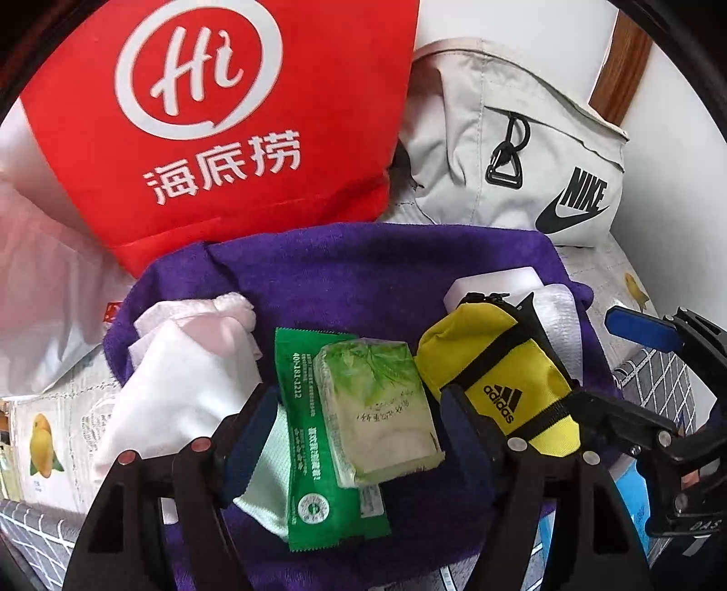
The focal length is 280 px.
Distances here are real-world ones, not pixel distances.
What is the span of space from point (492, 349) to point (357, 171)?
0.448 ft

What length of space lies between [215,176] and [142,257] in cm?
9.3

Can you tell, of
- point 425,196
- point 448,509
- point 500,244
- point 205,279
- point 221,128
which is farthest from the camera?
point 425,196

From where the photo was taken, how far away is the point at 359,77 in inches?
4.21

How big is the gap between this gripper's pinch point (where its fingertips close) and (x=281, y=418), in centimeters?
4.4

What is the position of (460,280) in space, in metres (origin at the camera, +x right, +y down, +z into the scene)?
(0.068, -0.024, 0.178)

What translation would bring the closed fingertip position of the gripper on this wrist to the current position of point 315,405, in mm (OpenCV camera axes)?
(-24, 15, 17)

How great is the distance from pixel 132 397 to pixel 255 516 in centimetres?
8.4

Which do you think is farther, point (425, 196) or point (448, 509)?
point (425, 196)

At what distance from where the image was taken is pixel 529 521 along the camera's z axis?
0.04 metres

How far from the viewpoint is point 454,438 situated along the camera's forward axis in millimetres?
97

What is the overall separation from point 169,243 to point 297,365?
129 millimetres

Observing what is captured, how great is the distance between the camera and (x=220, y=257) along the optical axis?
0.17 metres

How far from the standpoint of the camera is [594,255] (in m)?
0.27

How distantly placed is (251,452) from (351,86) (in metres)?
0.17

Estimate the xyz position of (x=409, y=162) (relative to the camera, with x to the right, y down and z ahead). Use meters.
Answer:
(0.045, -0.136, 0.218)

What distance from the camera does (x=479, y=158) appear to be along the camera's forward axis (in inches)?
7.02

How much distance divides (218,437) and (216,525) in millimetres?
34

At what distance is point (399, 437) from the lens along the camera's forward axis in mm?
126

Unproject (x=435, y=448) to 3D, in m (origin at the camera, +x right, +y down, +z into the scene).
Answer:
(0.040, 0.069, 0.129)

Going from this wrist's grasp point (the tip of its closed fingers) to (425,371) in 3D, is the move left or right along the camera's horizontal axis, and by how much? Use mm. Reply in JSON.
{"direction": "right", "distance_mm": 38}

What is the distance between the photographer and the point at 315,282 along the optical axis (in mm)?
195

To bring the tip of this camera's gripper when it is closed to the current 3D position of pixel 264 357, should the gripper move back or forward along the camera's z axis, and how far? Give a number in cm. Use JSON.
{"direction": "forward", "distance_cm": 3.8}

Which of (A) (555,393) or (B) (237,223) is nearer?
(A) (555,393)

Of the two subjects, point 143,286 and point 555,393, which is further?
point 143,286

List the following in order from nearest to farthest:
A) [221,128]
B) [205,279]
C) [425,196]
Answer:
[221,128]
[205,279]
[425,196]

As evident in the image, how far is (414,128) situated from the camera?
182 millimetres
